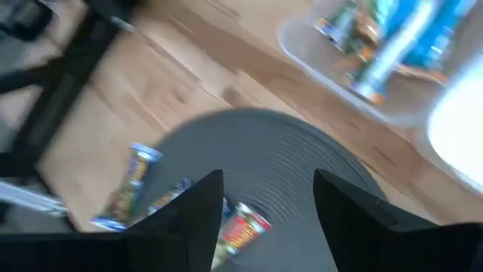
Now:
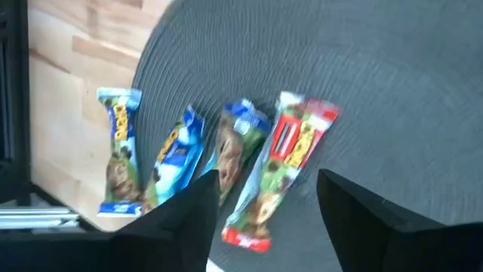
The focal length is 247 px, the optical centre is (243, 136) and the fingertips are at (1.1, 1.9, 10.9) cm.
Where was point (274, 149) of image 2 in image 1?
[226, 233]
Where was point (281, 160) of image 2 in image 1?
[228, 240]
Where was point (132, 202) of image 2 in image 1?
[118, 221]
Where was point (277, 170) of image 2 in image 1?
[224, 245]
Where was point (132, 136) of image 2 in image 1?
[142, 181]
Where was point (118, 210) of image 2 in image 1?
[106, 223]
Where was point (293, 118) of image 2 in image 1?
[243, 219]
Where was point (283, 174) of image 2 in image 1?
[226, 249]
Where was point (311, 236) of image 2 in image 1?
out of view
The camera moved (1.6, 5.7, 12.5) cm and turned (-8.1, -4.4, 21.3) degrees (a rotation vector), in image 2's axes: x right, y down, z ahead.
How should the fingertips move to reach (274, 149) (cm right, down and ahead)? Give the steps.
In image 1: (226, 233)
Lens distortion: small
Corrected for the turn = (226, 233) rotated by (8.1, 4.4, -21.3) degrees = (274, 192)
Parallax in y = 192 - 149 = 43 px
Pixels from centre = 192 - 136 = 56 px
Depth = (focal length * move down - pixels from centre * move ahead) / parallax = (247 * 5.7 - 56 * 12.5) / 43 = (1407.9 - 700) / 43 = 707.9 / 43 = 16.5 cm
Right of the camera = (x - centre x) * depth / focal length = (274 - 243) * 16.5 / 247 = 2.1 cm
Down from the camera = (y - centre y) * depth / focal length = (149 - 136) * 16.5 / 247 = 0.9 cm
From the fingertips = (right, down, depth) - fingertips = (2.1, 0.9, 16.5) - (1.1, 1.9, 10.9) = (1.0, -1.0, 5.6) cm
If I closed now, would that point be between the fingertips? no
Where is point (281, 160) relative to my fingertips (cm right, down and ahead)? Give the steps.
In image 1: (228, 240)
Lens distortion: small
Corrected for the turn = (228, 240) rotated by (8.1, 4.4, -21.3) degrees = (278, 197)
Parallax in y = 197 - 160 = 37 px
Pixels from centre = 197 - 136 = 61 px
Depth = (focal length * move down - pixels from centre * move ahead) / parallax = (247 * 5.7 - 61 * 12.5) / 37 = (1407.9 - 762.5) / 37 = 645.4 / 37 = 17.4 cm
Right of the camera = (x - centre x) * depth / focal length = (281 - 243) * 17.4 / 247 = 2.7 cm
Down from the camera = (y - centre y) * depth / focal length = (160 - 136) * 17.4 / 247 = 1.7 cm
From the fingertips = (right, down, depth) - fingertips = (2.7, 1.7, 17.4) - (1.1, 1.9, 10.9) = (1.6, -0.2, 6.5) cm
If I closed now, would that point be between the fingertips? no
